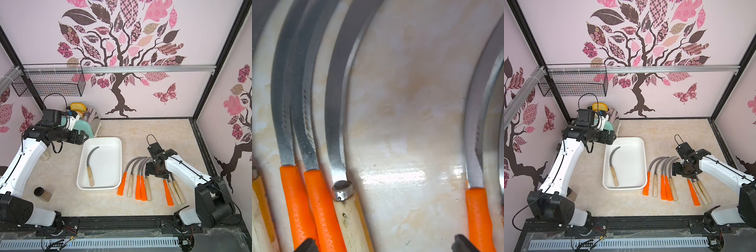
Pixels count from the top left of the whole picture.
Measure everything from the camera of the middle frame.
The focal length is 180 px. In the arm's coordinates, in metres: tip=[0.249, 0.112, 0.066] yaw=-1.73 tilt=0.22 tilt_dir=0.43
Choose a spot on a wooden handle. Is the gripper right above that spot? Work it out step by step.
Wooden handle: pixel (355, 235)
Going straight down, the gripper lands at: (395, 189)
Error right in the image ≈ -0.032 m
Error up in the image ≈ -0.033 m
Image right, in the arm's axes = (cos(yaw), sin(yaw)) = (cos(-1.73), sin(-1.73)) = (-0.159, -0.987)
Image up, in the arm's axes = (-sin(yaw), cos(yaw)) = (0.987, -0.159)
Move = error right * image right + error up * image up = -0.032 * (-0.159, -0.987) + (-0.033) * (0.987, -0.159) = (-0.027, 0.037) m
Target = tip + move = (0.249, 0.112) + (-0.027, 0.037) = (0.222, 0.149) m
Distance to move = sqrt((-0.027)^2 + 0.037^2) = 0.046 m
Lined up (within 0.02 m)? 0.046 >= 0.02, so no
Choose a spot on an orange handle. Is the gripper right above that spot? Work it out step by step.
Orange handle: pixel (328, 227)
Going straight down, the gripper lands at: (395, 189)
Error right in the image ≈ -0.059 m
Error up in the image ≈ -0.034 m
Image right, in the arm's axes = (cos(yaw), sin(yaw)) = (cos(-1.73), sin(-1.73)) = (-0.159, -0.987)
Image up, in the arm's axes = (-sin(yaw), cos(yaw)) = (0.987, -0.159)
Move = error right * image right + error up * image up = -0.059 * (-0.159, -0.987) + (-0.034) * (0.987, -0.159) = (-0.024, 0.064) m
Target = tip + move = (0.249, 0.112) + (-0.024, 0.064) = (0.225, 0.176) m
Distance to move = sqrt((-0.024)^2 + 0.064^2) = 0.068 m
Lined up (within 0.02 m)? 0.068 >= 0.02, so no
